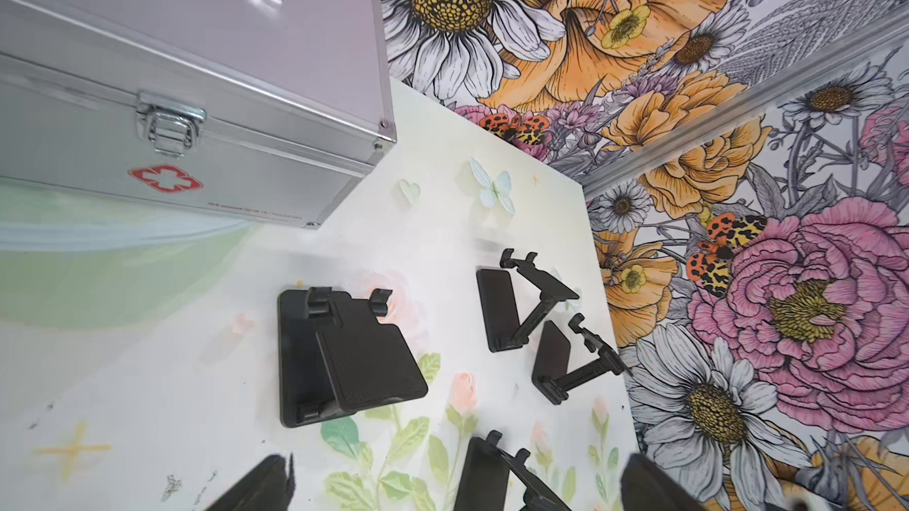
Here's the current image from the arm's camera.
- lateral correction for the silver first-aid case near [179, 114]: left
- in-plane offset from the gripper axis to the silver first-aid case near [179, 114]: left 15.8 centimetres and up 7.7 centimetres
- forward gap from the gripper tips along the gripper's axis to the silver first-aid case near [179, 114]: 15.2 centimetres
